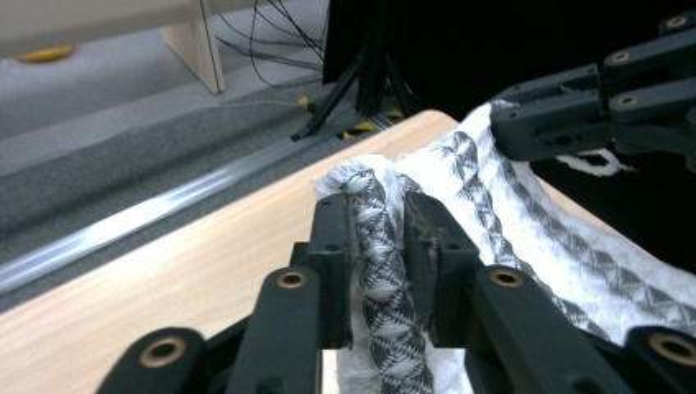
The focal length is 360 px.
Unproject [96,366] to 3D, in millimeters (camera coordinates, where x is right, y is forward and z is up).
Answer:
(-195, 273, -131)

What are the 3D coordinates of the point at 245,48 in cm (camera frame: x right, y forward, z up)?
(-52.7, 182.3, 76.5)

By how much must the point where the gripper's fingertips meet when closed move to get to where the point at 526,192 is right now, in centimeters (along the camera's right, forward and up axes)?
(7.2, 4.8, 0.9)

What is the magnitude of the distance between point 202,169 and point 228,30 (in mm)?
1029

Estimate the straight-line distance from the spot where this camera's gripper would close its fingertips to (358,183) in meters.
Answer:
0.019

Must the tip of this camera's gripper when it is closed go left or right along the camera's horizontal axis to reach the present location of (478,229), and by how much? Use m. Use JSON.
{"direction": "right", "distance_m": 0.045}

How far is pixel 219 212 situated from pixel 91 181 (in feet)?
3.592

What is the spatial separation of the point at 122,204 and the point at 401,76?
1063 millimetres

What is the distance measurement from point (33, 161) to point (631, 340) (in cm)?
163.4

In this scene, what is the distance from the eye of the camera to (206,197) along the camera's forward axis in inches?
47.09

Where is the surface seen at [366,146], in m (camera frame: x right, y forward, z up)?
(0.025, 0.466, 0.066)

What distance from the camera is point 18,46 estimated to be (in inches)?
41.82

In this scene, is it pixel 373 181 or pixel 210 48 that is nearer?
pixel 373 181

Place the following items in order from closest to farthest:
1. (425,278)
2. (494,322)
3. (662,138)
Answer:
(494,322) < (425,278) < (662,138)

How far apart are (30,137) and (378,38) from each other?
131.5cm

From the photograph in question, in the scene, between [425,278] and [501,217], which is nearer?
[425,278]

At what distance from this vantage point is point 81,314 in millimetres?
298

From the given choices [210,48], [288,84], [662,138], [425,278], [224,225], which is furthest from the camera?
[288,84]

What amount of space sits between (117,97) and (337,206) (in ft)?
5.747

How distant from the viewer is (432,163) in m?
0.153

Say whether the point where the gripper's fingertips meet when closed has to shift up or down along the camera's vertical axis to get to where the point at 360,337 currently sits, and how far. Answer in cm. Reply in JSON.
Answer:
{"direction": "down", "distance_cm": 3.1}

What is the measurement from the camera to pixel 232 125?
1.441m

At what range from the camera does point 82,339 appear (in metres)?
0.285

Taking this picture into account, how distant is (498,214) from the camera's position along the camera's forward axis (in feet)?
0.509

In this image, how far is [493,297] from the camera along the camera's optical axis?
0.208ft

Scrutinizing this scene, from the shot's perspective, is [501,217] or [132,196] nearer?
[501,217]

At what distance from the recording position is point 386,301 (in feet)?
0.310
